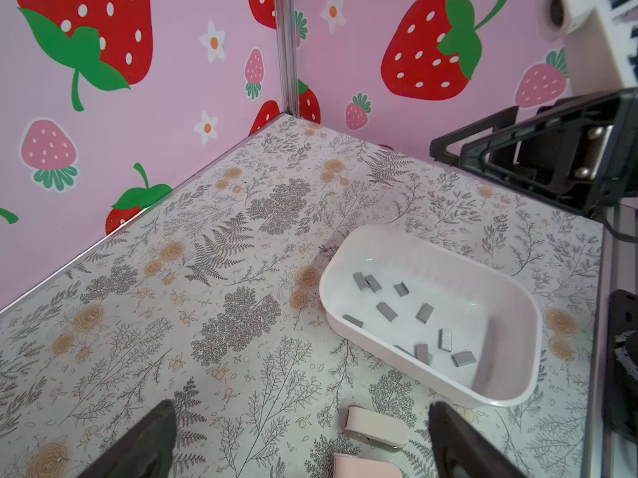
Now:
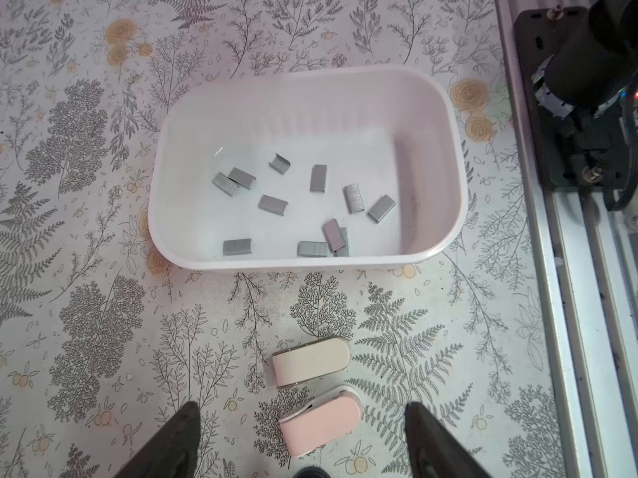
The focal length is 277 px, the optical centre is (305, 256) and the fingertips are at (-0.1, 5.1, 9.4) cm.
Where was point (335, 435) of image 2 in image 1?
out of view
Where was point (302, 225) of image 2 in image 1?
[401, 335]
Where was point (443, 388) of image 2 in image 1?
out of view
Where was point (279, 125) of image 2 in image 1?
[412, 267]
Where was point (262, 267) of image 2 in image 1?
[370, 340]
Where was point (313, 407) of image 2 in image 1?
[365, 460]
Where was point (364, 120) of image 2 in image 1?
[471, 295]
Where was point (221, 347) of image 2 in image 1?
[312, 379]
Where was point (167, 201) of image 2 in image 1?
[331, 273]
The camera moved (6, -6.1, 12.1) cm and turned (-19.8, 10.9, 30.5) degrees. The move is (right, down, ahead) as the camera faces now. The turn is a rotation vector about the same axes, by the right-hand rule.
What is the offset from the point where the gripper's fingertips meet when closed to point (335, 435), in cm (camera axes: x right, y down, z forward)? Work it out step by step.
Same point in image 1: out of view, so can't triangulate
Estimated depth ≈ 19.7 cm
Right of the camera ≈ 2.2 cm
Down from the camera ≈ 11.9 cm
From the fingertips = (right, down, depth) - fingertips = (2.2, 11.9, 19.7) - (-0.1, 5.1, 9.4) = (2.3, 6.8, 10.3) cm
Between the fingers? no
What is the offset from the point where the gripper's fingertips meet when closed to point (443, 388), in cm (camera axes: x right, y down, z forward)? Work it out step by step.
Same point in image 1: out of view, so can't triangulate
Estimated depth ≈ 22.8 cm
Right of the camera ≈ 11.4 cm
Down from the camera ≈ 10.1 cm
From the fingertips = (right, down, depth) - fingertips = (11.4, 10.1, 22.8) - (-0.1, 5.1, 9.4) = (11.5, 5.0, 13.4) cm
Between the fingers? no
